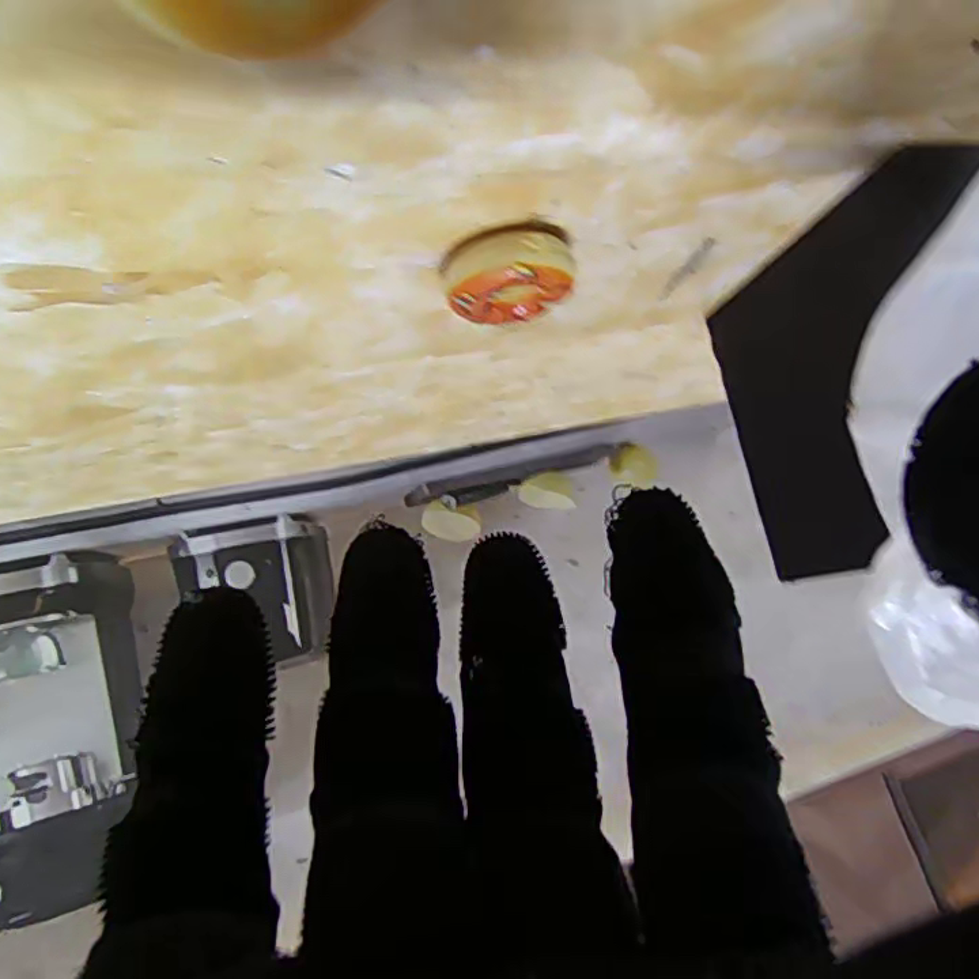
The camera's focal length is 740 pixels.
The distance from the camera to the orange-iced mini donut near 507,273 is 25.7 centimeters.
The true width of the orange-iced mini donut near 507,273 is 4.8 centimeters.
